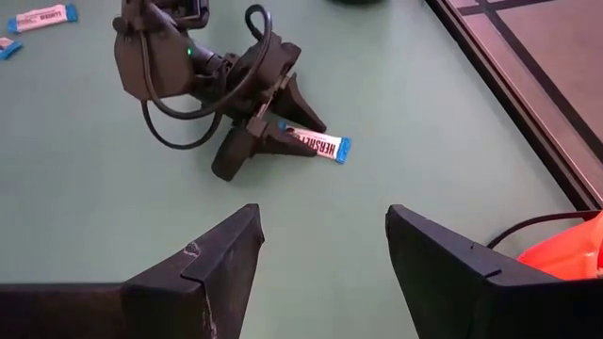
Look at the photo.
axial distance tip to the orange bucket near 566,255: 12.1 centimetres
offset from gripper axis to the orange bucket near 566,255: 21.5 centimetres right; 10.3 centimetres down
